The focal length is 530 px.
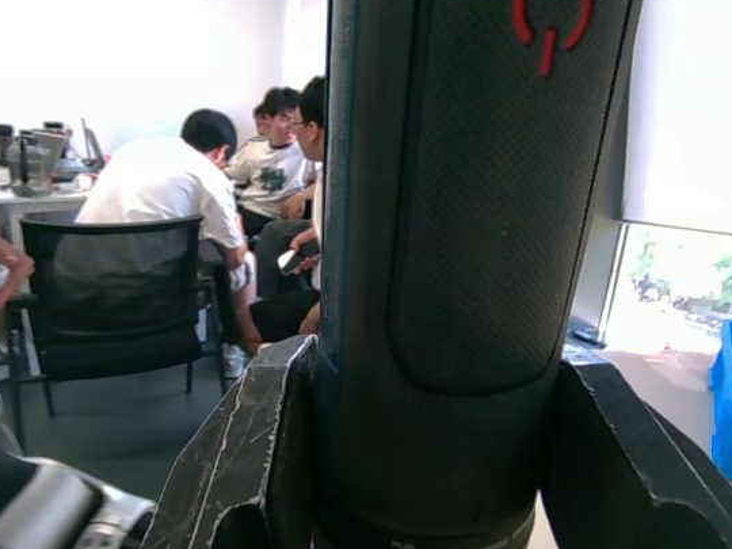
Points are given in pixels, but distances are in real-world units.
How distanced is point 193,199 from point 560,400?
61.92 inches

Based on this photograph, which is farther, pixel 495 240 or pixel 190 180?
pixel 190 180

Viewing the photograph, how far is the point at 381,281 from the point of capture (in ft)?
0.209

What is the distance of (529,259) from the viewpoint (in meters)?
0.062

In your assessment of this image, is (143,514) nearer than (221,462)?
No

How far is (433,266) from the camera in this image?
62mm

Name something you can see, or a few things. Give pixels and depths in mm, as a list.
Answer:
- screwdriver (450, 240): 60 mm

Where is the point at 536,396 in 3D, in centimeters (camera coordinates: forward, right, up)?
(7.2, 2.3, -1.7)

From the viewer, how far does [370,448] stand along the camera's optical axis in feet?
0.238

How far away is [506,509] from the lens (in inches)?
3.08

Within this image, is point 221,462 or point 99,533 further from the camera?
point 99,533

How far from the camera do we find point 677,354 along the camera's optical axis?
0.765 meters

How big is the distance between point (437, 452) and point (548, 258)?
29 millimetres

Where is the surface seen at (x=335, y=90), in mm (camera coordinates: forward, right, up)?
(63, -3, 21)

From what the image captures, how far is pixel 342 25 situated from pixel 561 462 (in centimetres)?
6.6

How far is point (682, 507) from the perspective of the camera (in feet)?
0.184

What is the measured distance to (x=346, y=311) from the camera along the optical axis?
2.67 inches

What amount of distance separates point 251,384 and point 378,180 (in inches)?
1.33
